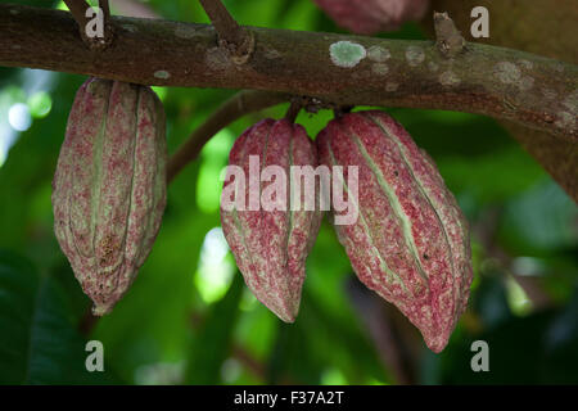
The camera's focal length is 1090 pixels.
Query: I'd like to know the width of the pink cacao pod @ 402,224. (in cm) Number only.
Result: 7.6
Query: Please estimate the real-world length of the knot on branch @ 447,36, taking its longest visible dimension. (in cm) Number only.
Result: 3.0
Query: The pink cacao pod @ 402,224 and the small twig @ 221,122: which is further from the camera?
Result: small twig
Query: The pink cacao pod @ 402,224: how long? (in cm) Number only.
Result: 15.7
